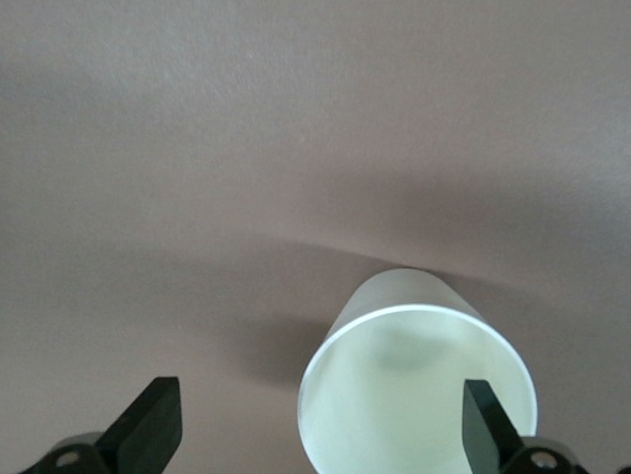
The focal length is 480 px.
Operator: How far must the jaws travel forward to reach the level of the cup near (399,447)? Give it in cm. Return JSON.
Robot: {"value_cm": 2.0}
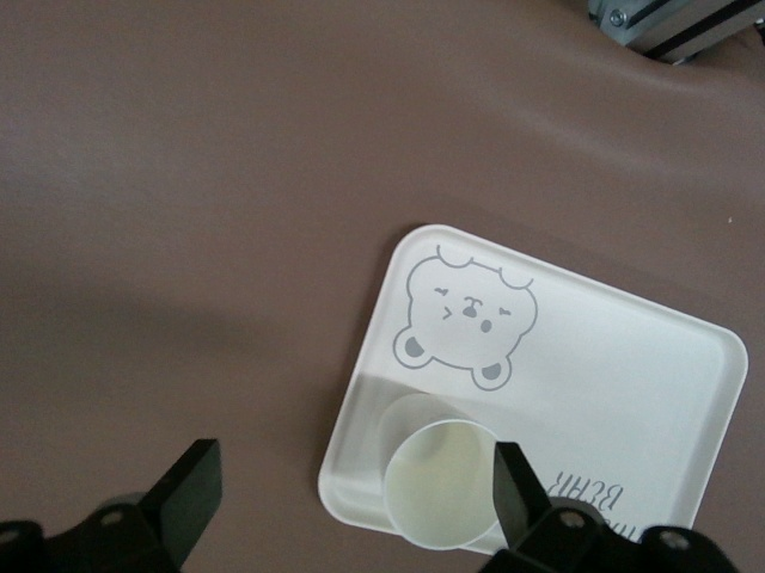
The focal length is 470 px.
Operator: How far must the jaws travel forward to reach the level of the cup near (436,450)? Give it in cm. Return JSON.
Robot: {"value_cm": 16.6}
